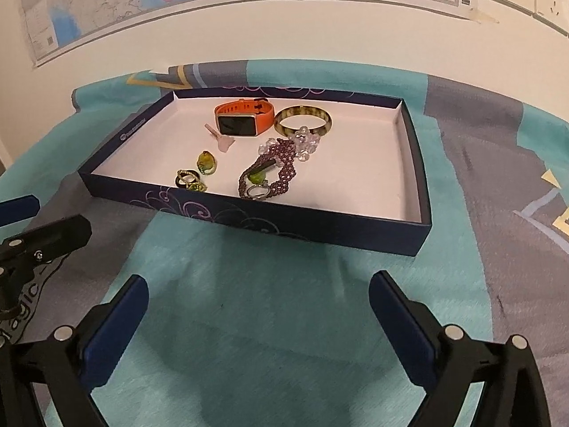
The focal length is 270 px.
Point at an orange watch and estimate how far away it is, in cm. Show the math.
Location: (242, 117)
Endpoints: (215, 118), (274, 116)
Size in pixels = √((274 - 215)² + (118 - 116)²) = 59 px
Actual size ≈ 6.2 cm
Depth = focal length · actual size / size in pixels = 270 · 6.2 / 59 = 28.4 cm
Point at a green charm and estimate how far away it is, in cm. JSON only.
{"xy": [205, 163], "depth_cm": 24.1}
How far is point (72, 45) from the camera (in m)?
0.43
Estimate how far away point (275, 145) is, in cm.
23.6
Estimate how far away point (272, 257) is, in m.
0.17
